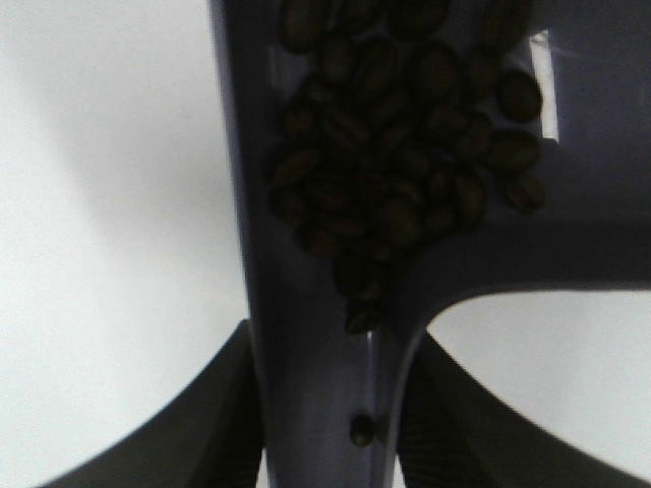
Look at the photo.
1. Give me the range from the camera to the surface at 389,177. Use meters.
0.109 m
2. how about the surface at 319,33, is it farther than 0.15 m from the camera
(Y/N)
N
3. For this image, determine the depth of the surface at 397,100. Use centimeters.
10.3 cm
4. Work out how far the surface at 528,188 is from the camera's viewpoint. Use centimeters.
11.2 cm
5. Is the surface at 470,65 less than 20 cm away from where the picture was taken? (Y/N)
Y
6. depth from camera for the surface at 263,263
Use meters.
0.125 m
